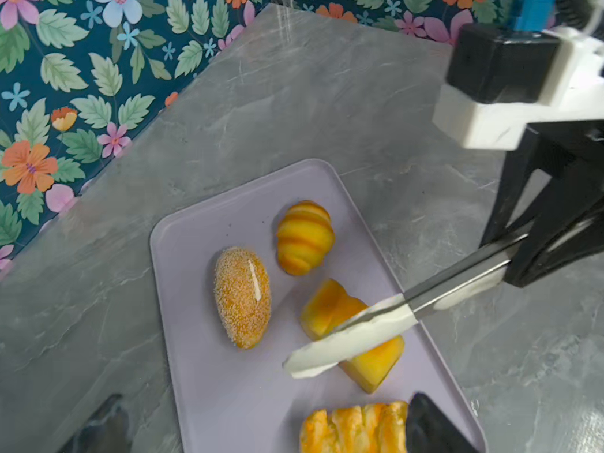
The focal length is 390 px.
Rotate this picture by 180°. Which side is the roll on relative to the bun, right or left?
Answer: left
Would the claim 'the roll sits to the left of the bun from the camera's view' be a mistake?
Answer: yes
